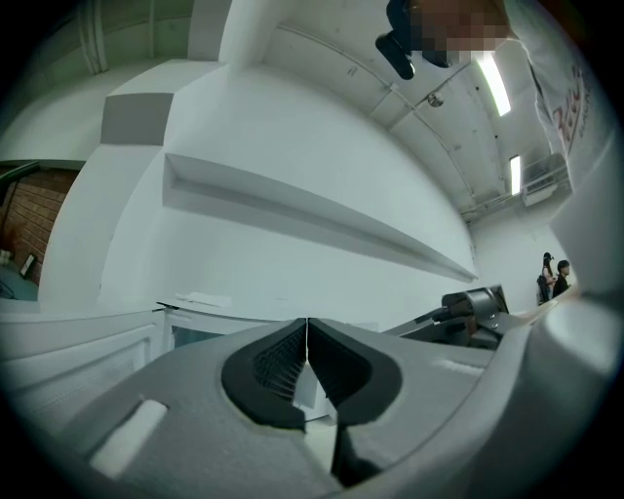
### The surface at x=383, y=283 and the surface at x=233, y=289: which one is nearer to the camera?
The surface at x=233, y=289 is closer to the camera.

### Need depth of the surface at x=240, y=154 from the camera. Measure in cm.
Maybe 50.5 centimeters.

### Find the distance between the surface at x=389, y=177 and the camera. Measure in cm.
I'd estimate 100.0 centimeters.

